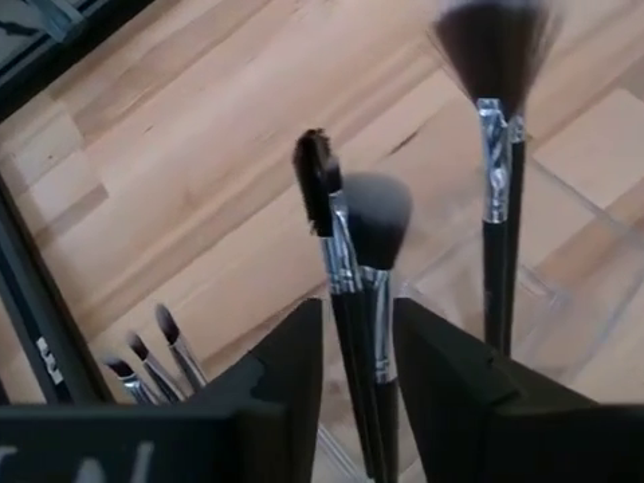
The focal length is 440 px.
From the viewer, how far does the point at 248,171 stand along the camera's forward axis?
0.254 meters

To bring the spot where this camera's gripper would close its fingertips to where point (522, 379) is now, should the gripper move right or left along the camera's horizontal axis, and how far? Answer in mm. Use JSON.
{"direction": "right", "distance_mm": 20}

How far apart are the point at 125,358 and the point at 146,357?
0.044 ft

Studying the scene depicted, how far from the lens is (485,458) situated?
6.0cm

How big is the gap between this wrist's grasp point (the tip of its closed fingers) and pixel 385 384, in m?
0.027

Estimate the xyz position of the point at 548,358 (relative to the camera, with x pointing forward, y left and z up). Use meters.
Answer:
(0.196, -0.103, -0.053)

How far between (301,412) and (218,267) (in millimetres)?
183

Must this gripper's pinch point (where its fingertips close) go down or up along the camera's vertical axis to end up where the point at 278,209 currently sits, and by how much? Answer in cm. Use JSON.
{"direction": "up", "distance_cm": 3.8}

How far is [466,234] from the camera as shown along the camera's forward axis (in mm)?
219

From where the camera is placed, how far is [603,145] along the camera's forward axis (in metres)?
0.216

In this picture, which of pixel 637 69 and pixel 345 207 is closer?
pixel 345 207

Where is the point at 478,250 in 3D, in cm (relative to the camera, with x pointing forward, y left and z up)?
(21.5, -7.7, -0.4)

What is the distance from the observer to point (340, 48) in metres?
0.264

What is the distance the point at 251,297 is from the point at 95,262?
10.3 cm

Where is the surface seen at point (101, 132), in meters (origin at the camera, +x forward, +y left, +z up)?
(0.285, 0.145, 0.072)

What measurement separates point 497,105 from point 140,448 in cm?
12.9

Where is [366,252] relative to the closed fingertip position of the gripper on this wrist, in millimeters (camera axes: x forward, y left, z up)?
(15, -3, 17)

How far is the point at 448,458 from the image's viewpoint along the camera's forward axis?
0.072 meters

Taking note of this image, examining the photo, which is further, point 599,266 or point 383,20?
point 383,20

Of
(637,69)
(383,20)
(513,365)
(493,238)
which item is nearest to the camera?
(513,365)

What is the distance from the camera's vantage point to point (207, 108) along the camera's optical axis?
10.73 inches

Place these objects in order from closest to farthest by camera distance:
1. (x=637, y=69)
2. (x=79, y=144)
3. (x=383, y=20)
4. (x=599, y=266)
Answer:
(x=599, y=266) → (x=637, y=69) → (x=383, y=20) → (x=79, y=144)

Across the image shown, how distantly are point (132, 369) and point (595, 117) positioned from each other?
27.8 cm

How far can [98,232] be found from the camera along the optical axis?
0.867 feet

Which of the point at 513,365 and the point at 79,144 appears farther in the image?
the point at 79,144

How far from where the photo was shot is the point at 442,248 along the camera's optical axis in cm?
21.9

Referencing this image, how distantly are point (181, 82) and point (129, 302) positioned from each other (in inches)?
5.66
